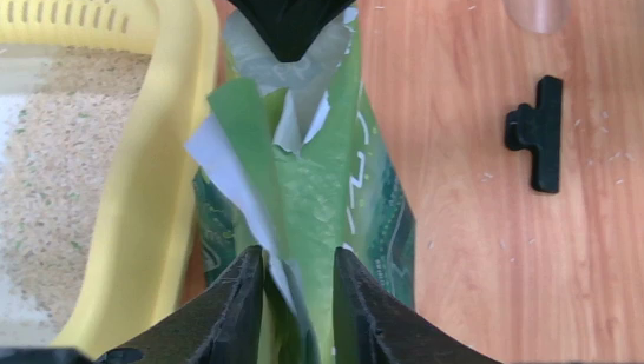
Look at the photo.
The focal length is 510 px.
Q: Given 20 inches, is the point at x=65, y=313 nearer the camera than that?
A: Yes
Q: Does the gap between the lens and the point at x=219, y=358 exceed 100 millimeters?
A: No
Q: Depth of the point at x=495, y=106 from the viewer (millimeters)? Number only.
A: 444
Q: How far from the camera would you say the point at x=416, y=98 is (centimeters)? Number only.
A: 45.1
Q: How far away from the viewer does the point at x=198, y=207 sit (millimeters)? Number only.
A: 321
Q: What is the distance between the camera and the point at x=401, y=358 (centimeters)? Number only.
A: 7.4
